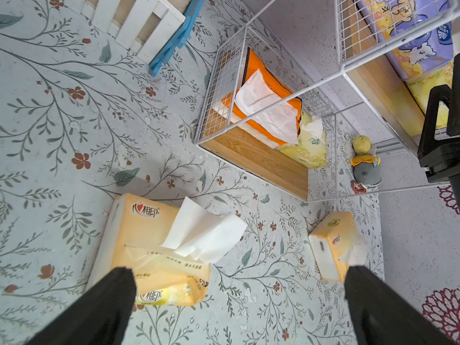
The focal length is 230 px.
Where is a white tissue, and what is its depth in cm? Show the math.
Pixel: (203, 236)
Edges: (175, 218), (232, 247)
Apparent size = sqrt((232 - 175)**2 + (247 - 218)**2) = 64 px
Actual size ~ 6.9 cm
Depth = focal length * actual size / apparent size = 230 * 6.9 / 64 = 24.8 cm
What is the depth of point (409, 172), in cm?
87.1
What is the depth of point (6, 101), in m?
0.232
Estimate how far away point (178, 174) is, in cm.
33.7
